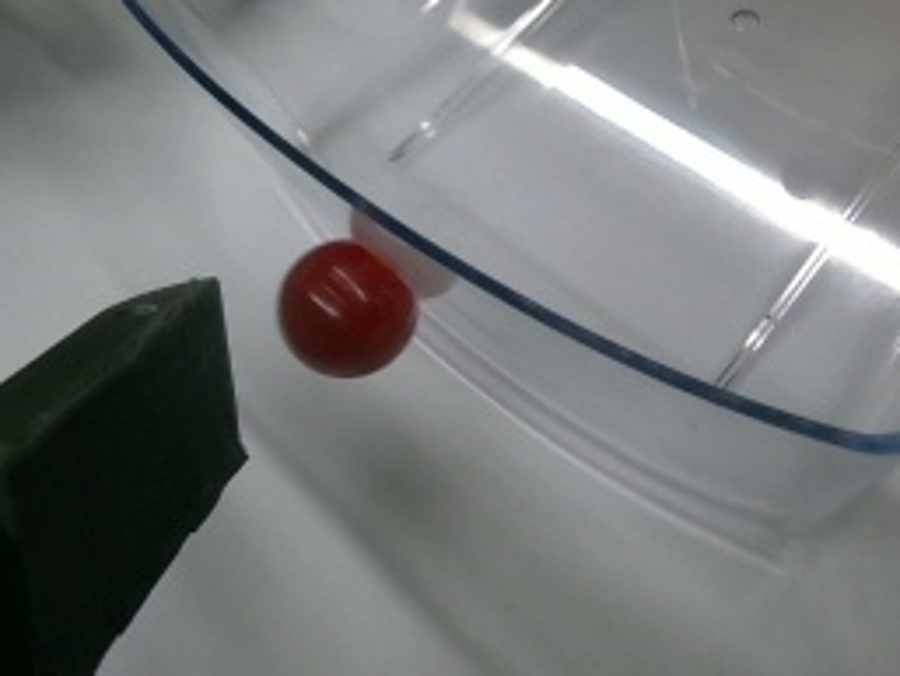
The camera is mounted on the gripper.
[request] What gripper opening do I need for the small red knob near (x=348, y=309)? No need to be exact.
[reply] approximately 2 cm
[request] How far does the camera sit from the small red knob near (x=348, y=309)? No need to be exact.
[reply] approximately 10 cm
